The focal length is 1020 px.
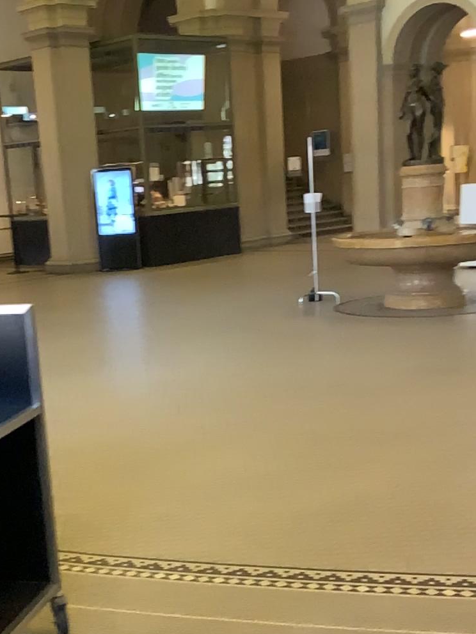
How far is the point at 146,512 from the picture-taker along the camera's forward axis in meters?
4.73

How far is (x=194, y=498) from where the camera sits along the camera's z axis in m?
4.89

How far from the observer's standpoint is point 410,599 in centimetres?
374

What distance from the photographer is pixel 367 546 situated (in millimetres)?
4249
